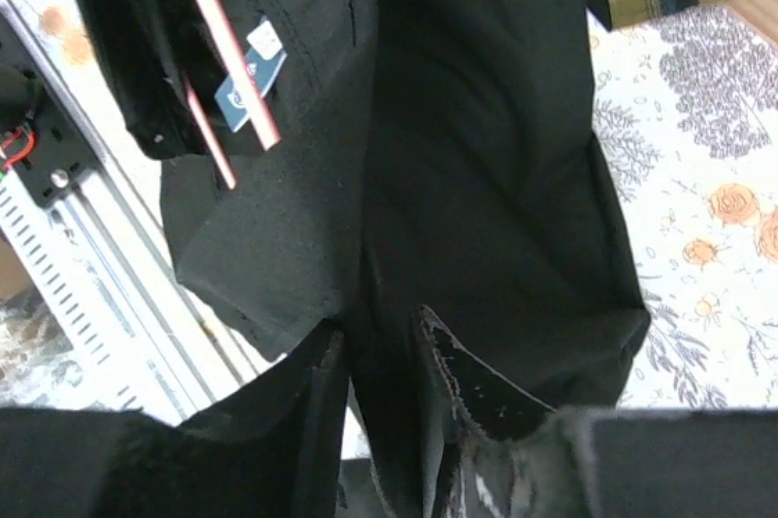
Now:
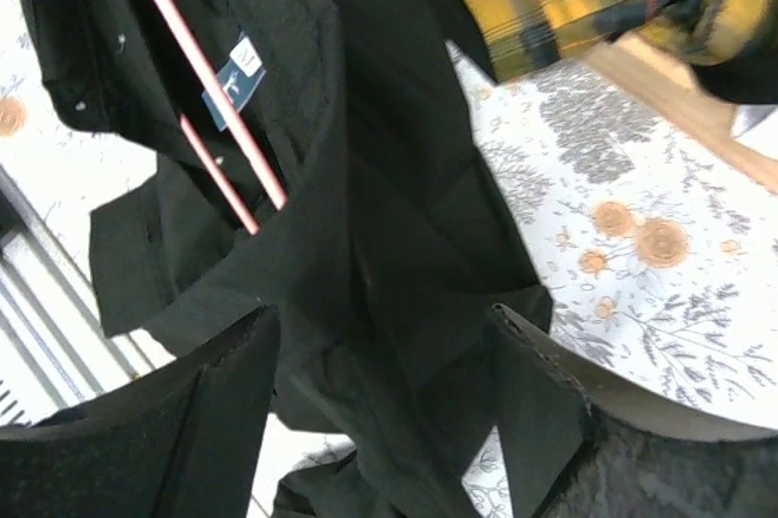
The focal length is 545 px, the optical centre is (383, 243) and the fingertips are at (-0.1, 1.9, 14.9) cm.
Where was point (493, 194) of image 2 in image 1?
[602, 186]
